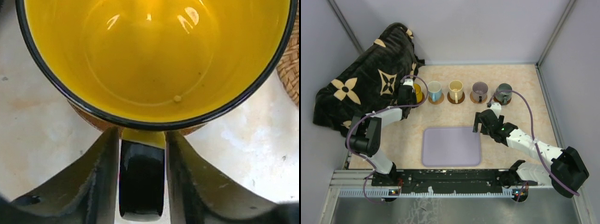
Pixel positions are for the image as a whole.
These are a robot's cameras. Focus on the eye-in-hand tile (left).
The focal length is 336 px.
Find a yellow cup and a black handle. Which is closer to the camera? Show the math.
Yellow cup: pixel (153, 0), depth: about 17.7 cm
Black handle: pixel (142, 180), depth: about 11.0 cm
Depths: 11.0 < 17.7
Closer: black handle
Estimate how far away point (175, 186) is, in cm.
10.6
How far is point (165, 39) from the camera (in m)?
0.18
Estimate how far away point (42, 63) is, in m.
0.10
